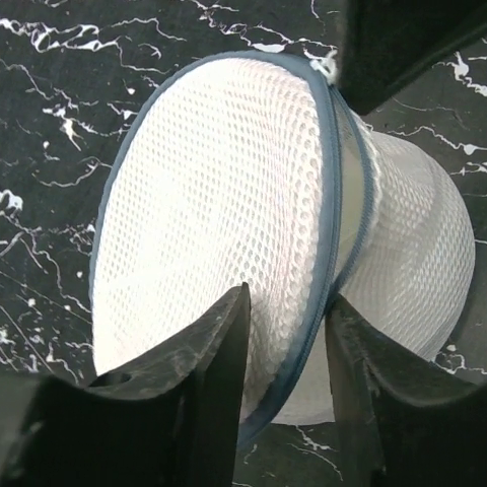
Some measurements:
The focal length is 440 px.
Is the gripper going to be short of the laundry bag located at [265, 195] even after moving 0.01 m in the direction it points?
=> yes
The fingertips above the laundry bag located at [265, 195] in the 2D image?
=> no
